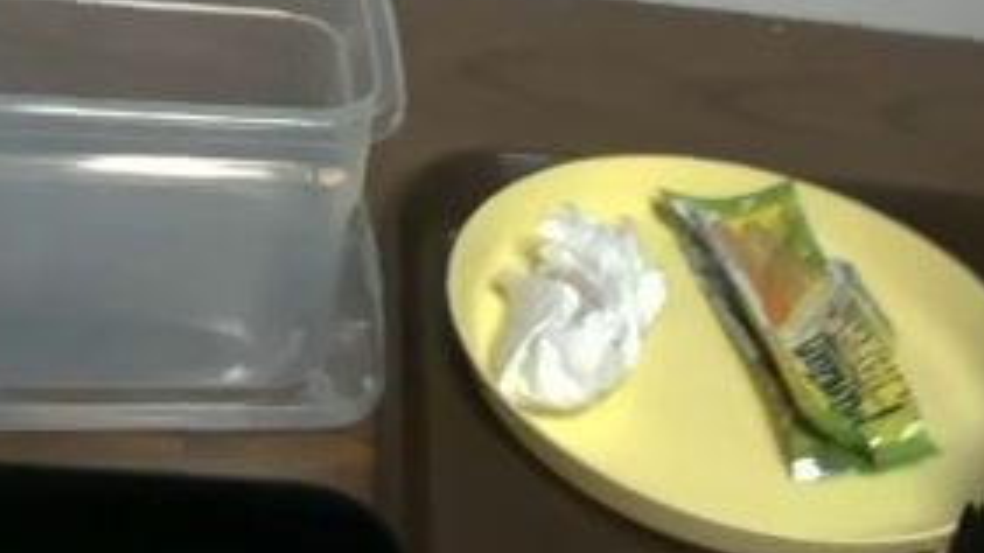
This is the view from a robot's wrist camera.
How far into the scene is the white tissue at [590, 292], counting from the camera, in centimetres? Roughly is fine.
Somewhere near 35 centimetres.
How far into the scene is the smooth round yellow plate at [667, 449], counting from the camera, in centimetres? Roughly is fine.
Somewhere near 32 centimetres.
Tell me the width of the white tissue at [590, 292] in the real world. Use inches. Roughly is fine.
I'd put it at 2 inches.
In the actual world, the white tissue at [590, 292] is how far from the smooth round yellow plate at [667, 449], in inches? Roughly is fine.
About 2 inches, straight-line.
